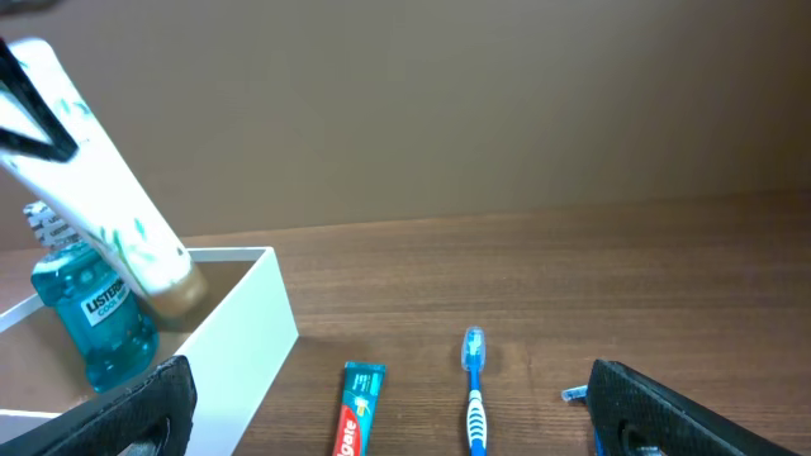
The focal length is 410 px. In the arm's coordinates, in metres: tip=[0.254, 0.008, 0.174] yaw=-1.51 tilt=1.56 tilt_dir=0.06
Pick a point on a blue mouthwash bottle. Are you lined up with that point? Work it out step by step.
Blue mouthwash bottle: pixel (80, 286)
Spot straight below the gripper: below the picture
Error right in the picture ~ -0.264 m
Error up in the picture ~ 0.196 m
Picture right, in the arm's axes = (cos(yaw), sin(yaw)) = (cos(-1.51), sin(-1.51)) = (0.061, -0.998)
Picture up, in the arm's axes = (-sin(yaw), cos(yaw)) = (0.998, 0.061)
Move = error right * picture right + error up * picture up = -0.264 * (0.061, -0.998) + 0.196 * (0.998, 0.061) = (0.180, 0.275) m
Target = tip + move = (0.254, 0.008) + (0.180, 0.275) = (0.434, 0.283) m
Distance to move = sqrt(0.180**2 + 0.275**2) = 0.329 m
Lined up (within 0.02 m)? 0.329 >= 0.02, so no
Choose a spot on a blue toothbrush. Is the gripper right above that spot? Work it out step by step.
Blue toothbrush: pixel (474, 352)
Spot straight below the gripper: below the picture
Error right in the picture ~ 0.040 m
Error up in the picture ~ 0.186 m
Picture right, in the arm's axes = (cos(yaw), sin(yaw)) = (cos(-1.51), sin(-1.51)) = (0.061, -0.998)
Picture up, in the arm's axes = (-sin(yaw), cos(yaw)) = (0.998, 0.061)
Move = error right * picture right + error up * picture up = 0.040 * (0.061, -0.998) + 0.186 * (0.998, 0.061) = (0.188, -0.029) m
Target = tip + move = (0.254, 0.008) + (0.188, -0.029) = (0.442, -0.021) m
Distance to move = sqrt(0.188**2 + (-0.029)**2) = 0.190 m
Lined up (within 0.02 m)? 0.190 >= 0.02, so no
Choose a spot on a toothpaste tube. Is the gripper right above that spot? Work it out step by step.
Toothpaste tube: pixel (364, 374)
Spot straight below the gripper: below the picture
Error right in the picture ~ -0.051 m
Error up in the picture ~ 0.181 m
Picture right, in the arm's axes = (cos(yaw), sin(yaw)) = (cos(-1.51), sin(-1.51)) = (0.061, -0.998)
Picture up, in the arm's axes = (-sin(yaw), cos(yaw)) = (0.998, 0.061)
Move = error right * picture right + error up * picture up = -0.051 * (0.061, -0.998) + 0.181 * (0.998, 0.061) = (0.178, 0.062) m
Target = tip + move = (0.254, 0.008) + (0.178, 0.062) = (0.432, 0.070) m
Distance to move = sqrt(0.178**2 + 0.062**2) = 0.188 m
Lined up (within 0.02 m)? 0.188 >= 0.02, so no
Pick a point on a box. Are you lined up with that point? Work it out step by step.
Box: pixel (235, 336)
Spot straight below the gripper: below the picture
Error right in the picture ~ -0.136 m
Error up in the picture ~ 0.166 m
Picture right, in the arm's axes = (cos(yaw), sin(yaw)) = (cos(-1.51), sin(-1.51)) = (0.061, -0.998)
Picture up, in the arm's axes = (-sin(yaw), cos(yaw)) = (0.998, 0.061)
Move = error right * picture right + error up * picture up = -0.136 * (0.061, -0.998) + 0.166 * (0.998, 0.061) = (0.157, 0.146) m
Target = tip + move = (0.254, 0.008) + (0.157, 0.146) = (0.411, 0.154) m
Distance to move = sqrt(0.157**2 + 0.146**2) = 0.214 m
Lined up (within 0.02 m)? 0.214 >= 0.02, so no
